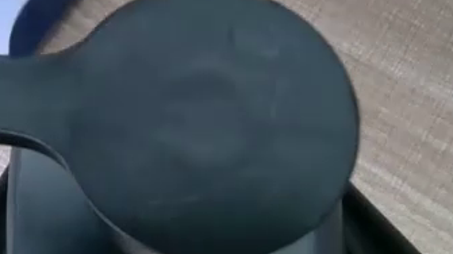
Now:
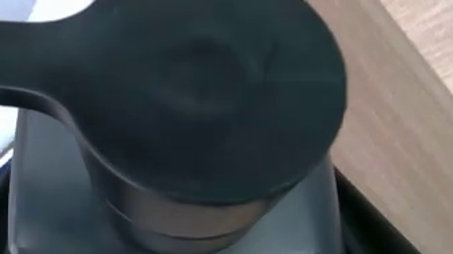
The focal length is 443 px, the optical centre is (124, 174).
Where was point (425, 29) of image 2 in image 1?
out of view
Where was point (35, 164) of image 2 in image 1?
moved
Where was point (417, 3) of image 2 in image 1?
out of view
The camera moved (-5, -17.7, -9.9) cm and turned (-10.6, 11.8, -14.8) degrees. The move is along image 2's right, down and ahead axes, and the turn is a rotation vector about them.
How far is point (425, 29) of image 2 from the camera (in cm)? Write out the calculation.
Match in image 1: out of view, so can't triangulate
Depth by eye ≈ 34.5 cm
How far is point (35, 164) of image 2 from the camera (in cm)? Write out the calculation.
Match in image 1: it moved, so can't triangulate
Depth by eye ≈ 8.2 cm
